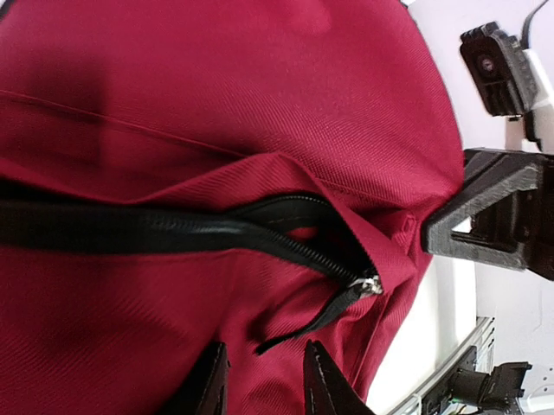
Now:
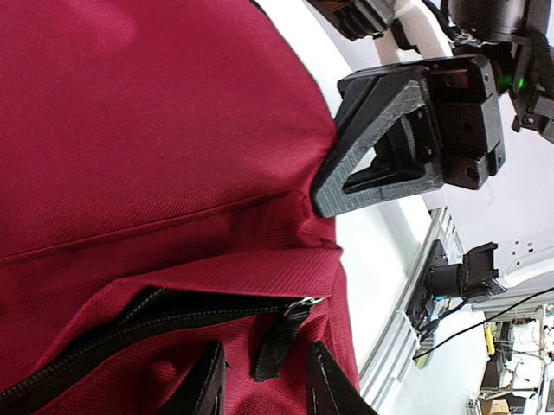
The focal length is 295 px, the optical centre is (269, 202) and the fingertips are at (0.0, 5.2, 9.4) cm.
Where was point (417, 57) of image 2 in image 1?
[537, 151]
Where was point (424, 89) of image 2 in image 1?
[540, 175]
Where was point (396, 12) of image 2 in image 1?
[534, 104]
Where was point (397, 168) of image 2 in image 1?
[493, 239]
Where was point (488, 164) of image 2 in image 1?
out of view
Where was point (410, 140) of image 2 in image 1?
[514, 217]
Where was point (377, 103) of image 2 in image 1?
[500, 172]
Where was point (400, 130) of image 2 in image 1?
[508, 205]
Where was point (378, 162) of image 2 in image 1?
[477, 232]
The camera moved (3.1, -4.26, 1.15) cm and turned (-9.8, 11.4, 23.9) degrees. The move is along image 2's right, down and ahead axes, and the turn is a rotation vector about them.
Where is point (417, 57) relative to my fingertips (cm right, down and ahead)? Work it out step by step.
Match in image 1: (537, 151)
Lens distortion: too large to triangulate
Depth ≈ 14.7 cm
Right of the camera ≈ 8.9 cm
Down from the camera ≈ -8.7 cm
From the fingertips = (right, down, depth) - fingertips = (8.9, -8.7, 14.7) - (0.0, 5.2, 9.4) = (8.9, -13.9, 5.3) cm
If I closed now, would that point be between the fingertips? no
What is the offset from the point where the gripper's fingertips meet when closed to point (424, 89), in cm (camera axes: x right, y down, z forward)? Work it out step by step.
Match in image 1: (540, 175)
Lens distortion: too large to triangulate
Depth ≈ 12.2 cm
Right of the camera ≈ 7.5 cm
Down from the camera ≈ -5.4 cm
From the fingertips = (right, down, depth) - fingertips = (7.5, -5.4, 12.2) - (0.0, 5.2, 9.4) = (7.5, -10.6, 2.8) cm
If I closed now, would that point be between the fingertips? no
